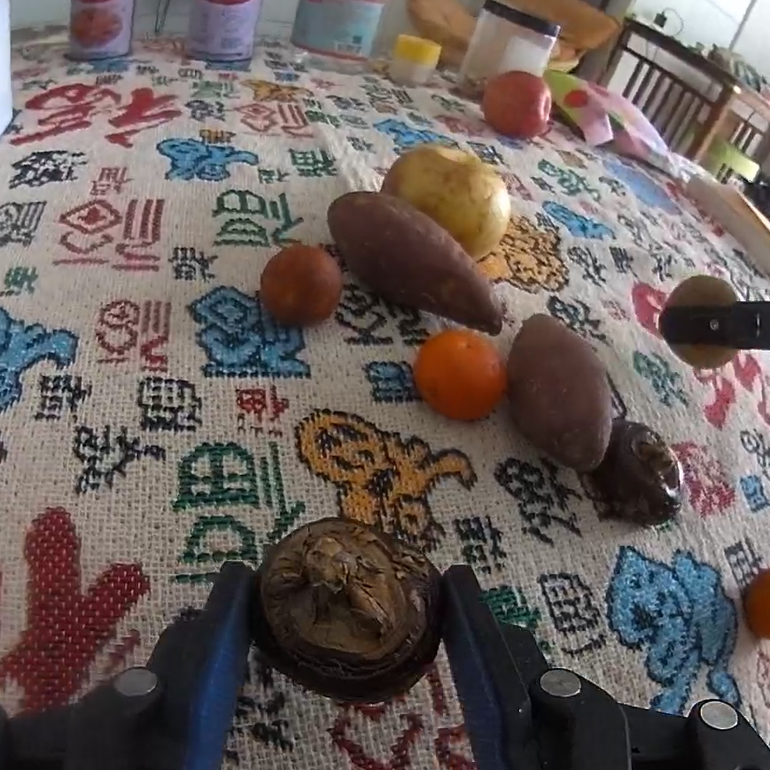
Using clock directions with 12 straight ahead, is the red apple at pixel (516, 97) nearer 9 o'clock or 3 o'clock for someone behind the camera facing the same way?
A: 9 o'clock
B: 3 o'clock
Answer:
B: 3 o'clock
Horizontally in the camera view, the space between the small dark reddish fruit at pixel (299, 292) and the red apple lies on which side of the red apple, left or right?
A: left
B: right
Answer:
A: left
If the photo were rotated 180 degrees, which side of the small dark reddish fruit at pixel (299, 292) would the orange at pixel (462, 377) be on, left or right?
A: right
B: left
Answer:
B: left
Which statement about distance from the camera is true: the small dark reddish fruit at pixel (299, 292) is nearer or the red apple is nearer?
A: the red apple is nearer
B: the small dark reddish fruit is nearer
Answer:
B: the small dark reddish fruit is nearer
